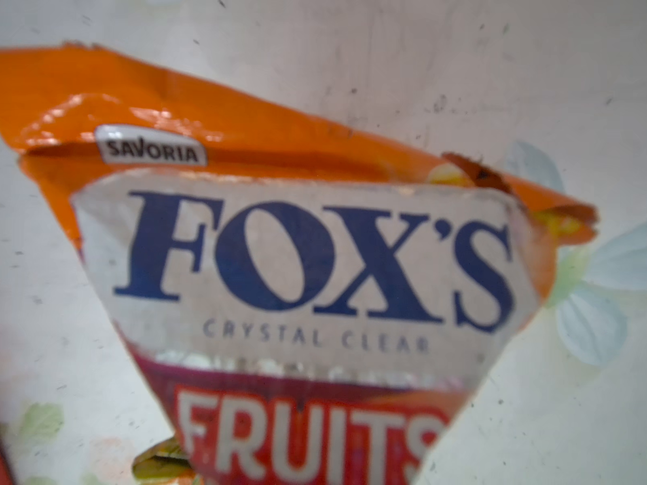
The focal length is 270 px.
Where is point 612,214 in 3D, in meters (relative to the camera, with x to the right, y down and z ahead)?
(0.133, -0.012, 0.139)

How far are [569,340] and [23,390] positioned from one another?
13.87 inches

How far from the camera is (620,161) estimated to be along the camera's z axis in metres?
0.135

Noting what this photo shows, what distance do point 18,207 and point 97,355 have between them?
99 mm

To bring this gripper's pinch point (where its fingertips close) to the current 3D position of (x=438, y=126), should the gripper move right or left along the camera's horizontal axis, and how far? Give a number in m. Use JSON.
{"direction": "right", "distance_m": 0.062}

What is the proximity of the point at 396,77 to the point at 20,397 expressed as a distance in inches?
12.42

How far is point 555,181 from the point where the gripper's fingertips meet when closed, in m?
0.149

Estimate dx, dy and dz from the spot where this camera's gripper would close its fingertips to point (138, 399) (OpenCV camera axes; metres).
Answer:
(-0.118, 0.045, 0.079)

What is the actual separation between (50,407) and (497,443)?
11.89 inches

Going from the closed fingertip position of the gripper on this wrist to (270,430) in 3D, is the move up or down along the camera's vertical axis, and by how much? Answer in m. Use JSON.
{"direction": "up", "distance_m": 0.023}

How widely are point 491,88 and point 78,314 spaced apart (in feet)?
0.854

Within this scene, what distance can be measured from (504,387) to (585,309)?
5.5 cm

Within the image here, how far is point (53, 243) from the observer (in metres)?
0.154

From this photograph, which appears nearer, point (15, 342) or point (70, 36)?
point (70, 36)

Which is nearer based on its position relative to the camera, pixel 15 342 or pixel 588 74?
pixel 588 74

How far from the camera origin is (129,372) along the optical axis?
167 millimetres

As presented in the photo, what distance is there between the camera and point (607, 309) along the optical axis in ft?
0.481

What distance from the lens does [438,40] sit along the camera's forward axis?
5.11 inches

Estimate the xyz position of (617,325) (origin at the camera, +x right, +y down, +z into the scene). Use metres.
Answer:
(0.147, 0.039, 0.148)

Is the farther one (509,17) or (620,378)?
(620,378)

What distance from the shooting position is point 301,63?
5.24 inches

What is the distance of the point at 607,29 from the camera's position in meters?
0.128

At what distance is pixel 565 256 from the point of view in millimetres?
143

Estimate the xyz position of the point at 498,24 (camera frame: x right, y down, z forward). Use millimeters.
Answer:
(74, -87, 128)

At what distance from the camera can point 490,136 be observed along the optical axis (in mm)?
136
